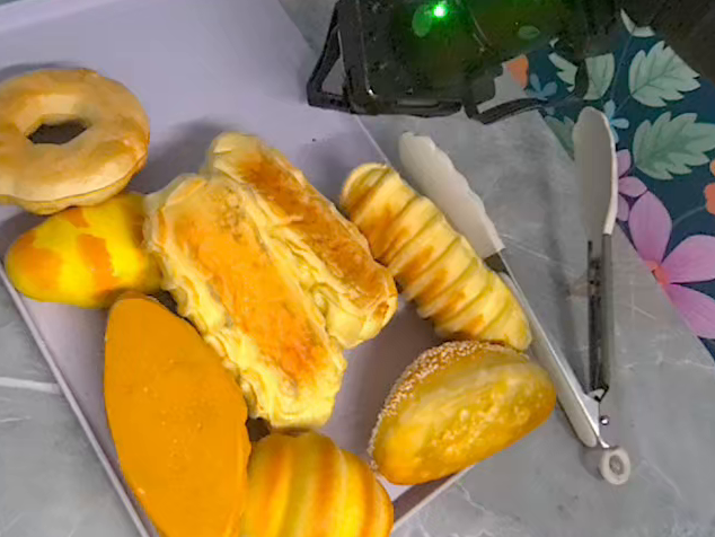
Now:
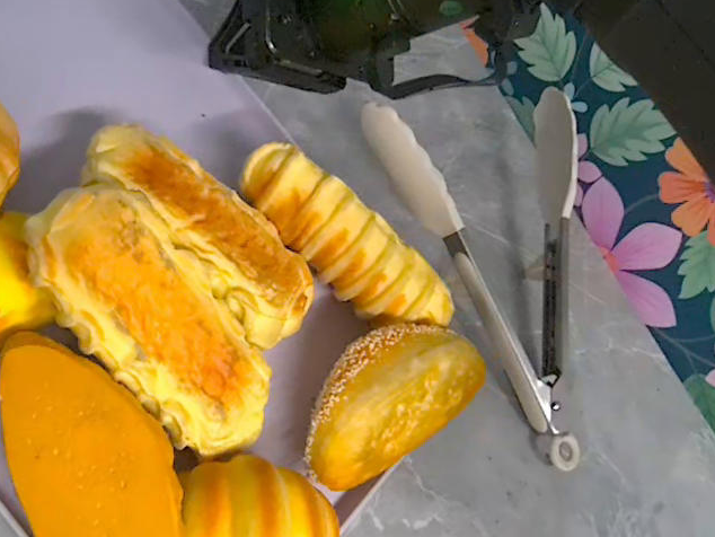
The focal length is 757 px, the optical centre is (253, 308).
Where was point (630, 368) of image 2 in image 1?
[682, 380]
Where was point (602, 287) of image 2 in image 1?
[651, 300]
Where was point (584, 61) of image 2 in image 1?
[623, 79]
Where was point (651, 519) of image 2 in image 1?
[708, 532]
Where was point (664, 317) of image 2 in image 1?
out of view
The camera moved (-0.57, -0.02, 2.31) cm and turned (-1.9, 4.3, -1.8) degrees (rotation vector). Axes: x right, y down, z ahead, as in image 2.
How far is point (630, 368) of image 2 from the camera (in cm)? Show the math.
Match in image 1: (682, 380)
Lens distortion: small
With the camera's turn undone = (682, 380) rotated by (1.9, -4.3, 1.8) degrees = (607, 364)
Parallax in x = 607 - 630 = -23 px
Pixels from centre = 607 - 253 = 354 px
Depth = (focal length · move right - pixels from centre · move ahead) / parallax = (757 · (-0.57) - 354 · 2.31) / (-23) = (-431.49 - 817.74) / (-23) = -1249.23 / (-23) = 54.3 cm
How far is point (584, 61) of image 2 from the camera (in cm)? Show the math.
Match in image 1: (623, 79)
Lens distortion: small, but non-square pixels can throw off triangulation
Estimated depth ≈ 61.5 cm
